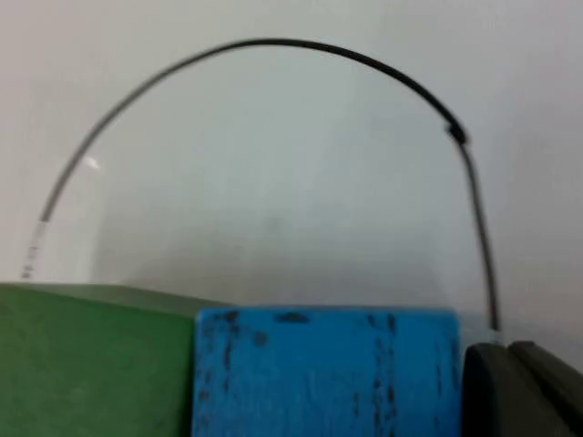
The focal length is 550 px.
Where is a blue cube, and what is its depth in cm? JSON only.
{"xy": [323, 373], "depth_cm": 10.5}
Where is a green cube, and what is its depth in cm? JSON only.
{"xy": [92, 365], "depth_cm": 11.7}
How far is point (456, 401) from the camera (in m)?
0.104
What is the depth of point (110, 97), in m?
0.187
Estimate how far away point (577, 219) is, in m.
0.147
